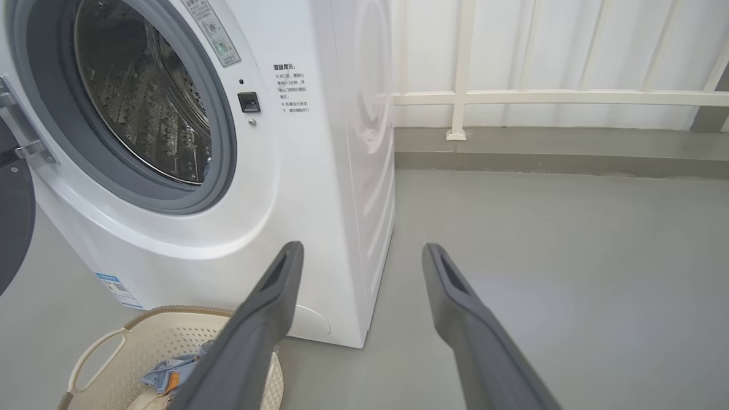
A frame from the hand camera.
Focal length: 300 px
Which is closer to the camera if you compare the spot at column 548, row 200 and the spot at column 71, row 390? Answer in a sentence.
Of the spot at column 548, row 200 and the spot at column 71, row 390, the lower depth value goes to the spot at column 71, row 390.
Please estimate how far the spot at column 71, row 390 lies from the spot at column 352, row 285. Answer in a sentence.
From the spot at column 71, row 390 to the spot at column 352, row 285 it is 40.8 cm.
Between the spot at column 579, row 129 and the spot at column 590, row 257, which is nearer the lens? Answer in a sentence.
Of the spot at column 590, row 257 and the spot at column 579, row 129, nearest the camera position is the spot at column 590, row 257.
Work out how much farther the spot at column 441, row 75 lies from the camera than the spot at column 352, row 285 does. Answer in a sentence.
Relative to the camera, the spot at column 441, row 75 is deeper than the spot at column 352, row 285 by 59.3 cm.
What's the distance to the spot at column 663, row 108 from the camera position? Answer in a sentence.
In this image, the depth of the spot at column 663, row 108 is roughly 101.6 cm.
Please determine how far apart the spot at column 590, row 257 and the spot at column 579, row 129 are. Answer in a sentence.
Measured in 3D, the distance from the spot at column 590, row 257 to the spot at column 579, row 129 is 63.3 cm.
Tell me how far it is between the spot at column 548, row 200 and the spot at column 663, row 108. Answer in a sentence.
The distance of the spot at column 548, row 200 from the spot at column 663, row 108 is about 59.7 cm.
